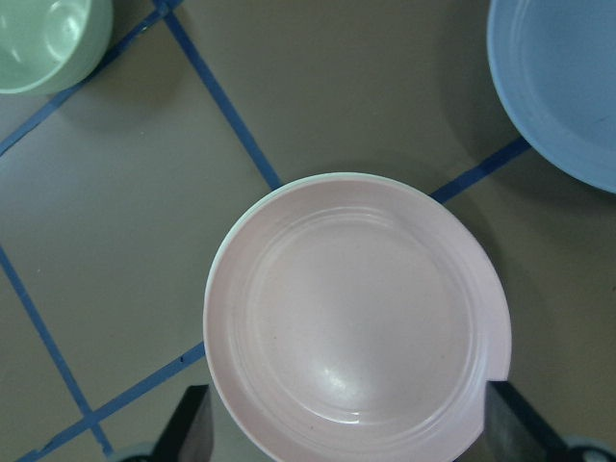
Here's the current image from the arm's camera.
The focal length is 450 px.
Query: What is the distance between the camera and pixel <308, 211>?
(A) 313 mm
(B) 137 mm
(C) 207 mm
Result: A
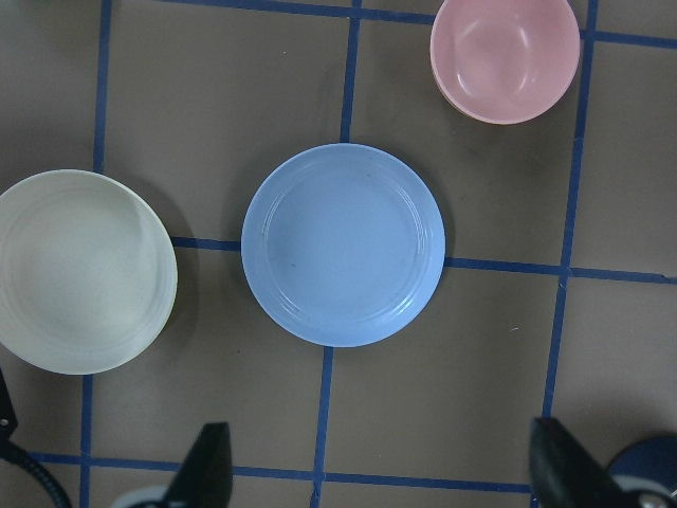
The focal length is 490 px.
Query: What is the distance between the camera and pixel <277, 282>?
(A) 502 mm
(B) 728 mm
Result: A
